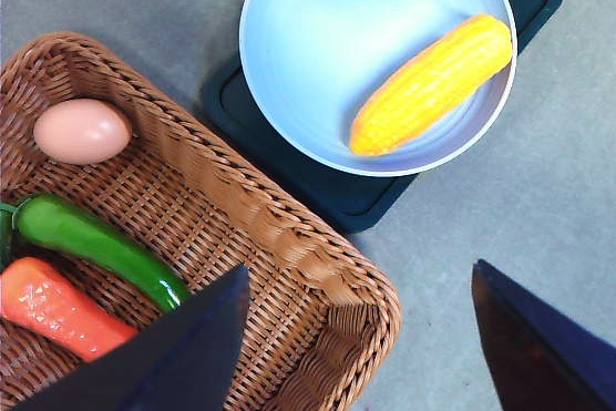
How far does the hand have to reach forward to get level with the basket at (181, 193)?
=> About 22.2 centimetres along the axis.
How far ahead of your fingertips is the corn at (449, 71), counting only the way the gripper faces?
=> 24.0 centimetres more.
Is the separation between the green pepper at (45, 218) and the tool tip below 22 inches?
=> Yes.
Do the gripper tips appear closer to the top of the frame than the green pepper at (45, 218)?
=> No.
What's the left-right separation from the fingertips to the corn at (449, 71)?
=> Roughly 5.8 centimetres right.
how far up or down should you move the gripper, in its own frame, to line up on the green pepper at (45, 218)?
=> It's 7.9 centimetres down.
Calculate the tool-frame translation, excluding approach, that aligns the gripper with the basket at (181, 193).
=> The gripper should go 13.1 centimetres left and 8.0 centimetres down.
